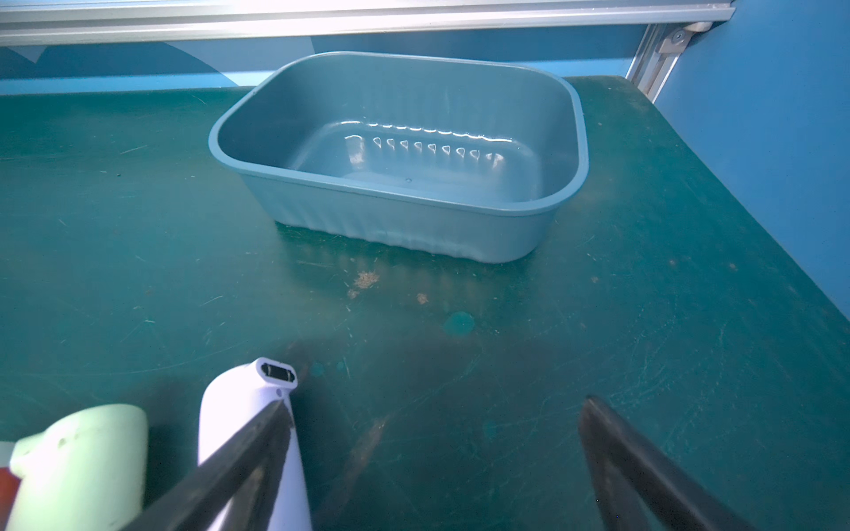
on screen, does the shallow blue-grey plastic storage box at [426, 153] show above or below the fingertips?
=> Above.
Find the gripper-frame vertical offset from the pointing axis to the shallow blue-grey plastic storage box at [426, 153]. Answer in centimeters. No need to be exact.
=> 4 cm up.
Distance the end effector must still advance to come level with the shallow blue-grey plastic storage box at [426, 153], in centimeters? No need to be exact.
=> 24 cm.
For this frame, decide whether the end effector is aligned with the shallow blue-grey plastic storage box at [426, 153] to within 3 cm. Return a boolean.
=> False
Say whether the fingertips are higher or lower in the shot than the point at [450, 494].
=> Higher.
